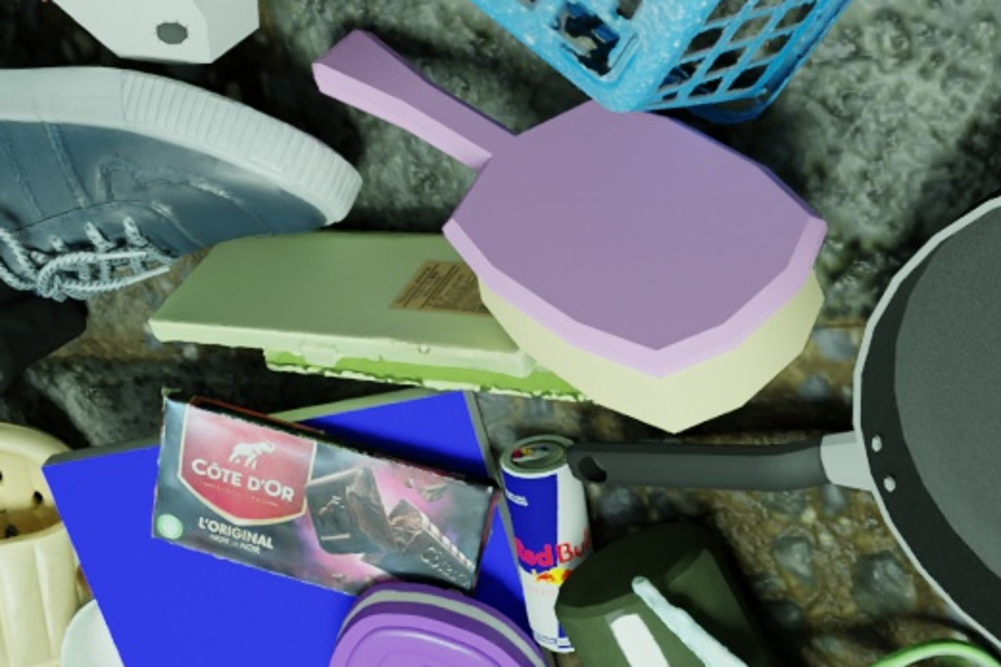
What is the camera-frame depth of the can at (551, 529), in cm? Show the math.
Edges: (537, 435), (556, 652)
Real span across the view: about 9.4 cm
Span in pixels = sqrt((556 - 537)^2 + (652 - 435)^2) = 218 px
Focal length: about 1760 px
Depth = focal length * real span / span in pixels = 1760 * 9.4 / 218 = 75.9 cm
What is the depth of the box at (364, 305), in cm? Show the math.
Edges: (147, 327), (536, 361)
Real span across the view: about 16.0 cm
Span in pixels = sqrt((536 - 147)^2 + (361 - 327)^2) = 390 px
Depth = focal length * real span / span in pixels = 1760 * 16.0 / 390 = 72.2 cm
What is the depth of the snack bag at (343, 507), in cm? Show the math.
Edges: (158, 461), (481, 556)
Real span across the view: about 14.9 cm
Span in pixels = sqrt((481 - 158)^2 + (556 - 461)^2) = 337 px
Depth = focal length * real span / span in pixels = 1760 * 14.9 / 337 = 77.8 cm
